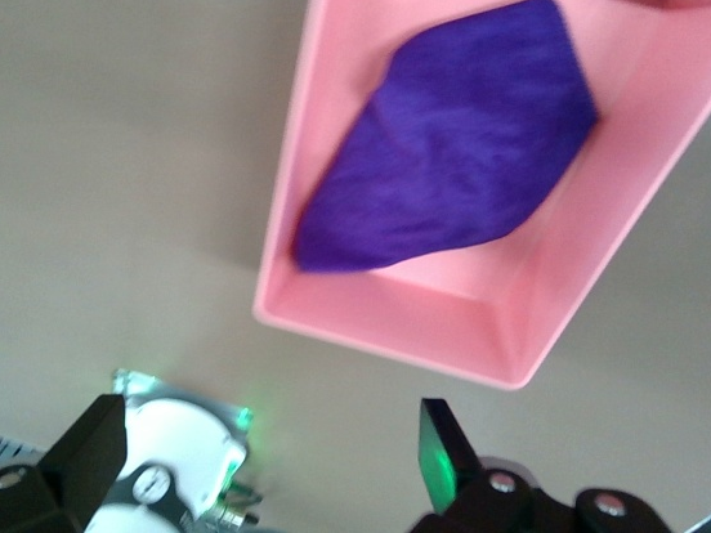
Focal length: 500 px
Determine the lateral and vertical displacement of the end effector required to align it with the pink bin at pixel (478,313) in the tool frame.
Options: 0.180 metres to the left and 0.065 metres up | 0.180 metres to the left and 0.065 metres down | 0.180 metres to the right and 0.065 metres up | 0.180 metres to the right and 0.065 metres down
0.180 metres to the right and 0.065 metres down
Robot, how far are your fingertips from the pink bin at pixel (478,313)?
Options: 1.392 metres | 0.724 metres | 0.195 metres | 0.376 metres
0.376 metres
